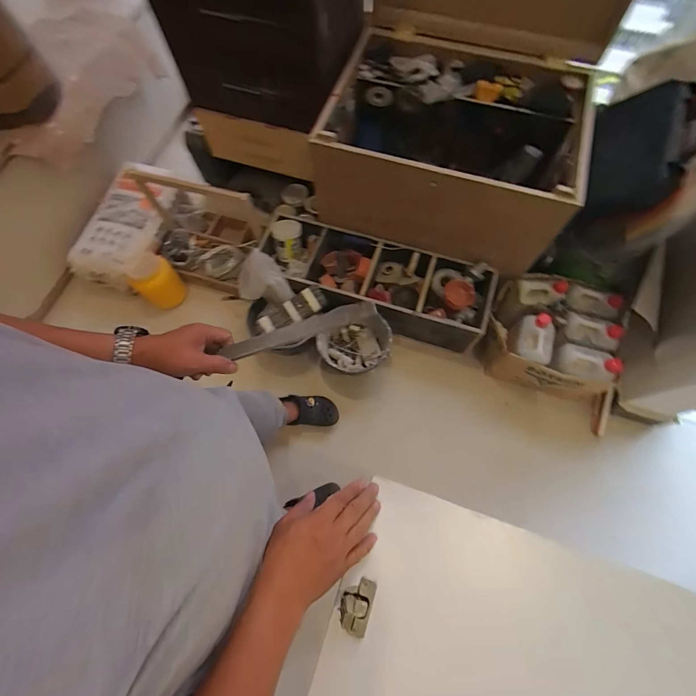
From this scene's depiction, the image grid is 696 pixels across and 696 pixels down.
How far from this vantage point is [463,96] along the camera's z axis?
116.7 centimetres

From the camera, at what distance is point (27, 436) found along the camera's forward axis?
0.19 m

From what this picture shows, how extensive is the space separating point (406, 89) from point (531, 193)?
2.028 ft

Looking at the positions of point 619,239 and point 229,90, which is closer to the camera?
point 619,239

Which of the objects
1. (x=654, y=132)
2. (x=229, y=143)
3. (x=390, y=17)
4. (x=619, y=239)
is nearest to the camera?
(x=654, y=132)

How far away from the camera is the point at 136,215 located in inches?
55.56

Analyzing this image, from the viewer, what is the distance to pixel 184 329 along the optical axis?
0.46 metres

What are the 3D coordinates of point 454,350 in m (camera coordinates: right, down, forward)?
(0.416, 0.011, 1.338)

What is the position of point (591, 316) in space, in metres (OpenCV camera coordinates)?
(0.844, -0.108, 1.182)

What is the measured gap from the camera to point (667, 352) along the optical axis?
1.07 meters

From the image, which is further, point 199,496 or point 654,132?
point 654,132

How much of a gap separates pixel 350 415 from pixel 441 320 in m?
0.49

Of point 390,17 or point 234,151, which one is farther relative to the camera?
point 234,151

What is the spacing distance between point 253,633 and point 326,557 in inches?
3.66

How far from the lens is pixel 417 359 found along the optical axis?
136.0 cm

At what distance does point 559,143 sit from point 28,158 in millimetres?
1857

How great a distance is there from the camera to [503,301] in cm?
127.7

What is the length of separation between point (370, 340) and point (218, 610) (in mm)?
1082

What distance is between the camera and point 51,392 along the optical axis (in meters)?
0.23

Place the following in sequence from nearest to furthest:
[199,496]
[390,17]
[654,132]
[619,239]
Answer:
1. [199,496]
2. [654,132]
3. [619,239]
4. [390,17]

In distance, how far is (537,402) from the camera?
1337mm

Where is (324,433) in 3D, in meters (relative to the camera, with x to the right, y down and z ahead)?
(-0.088, 0.321, 1.282)

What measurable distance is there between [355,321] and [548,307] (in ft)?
2.29
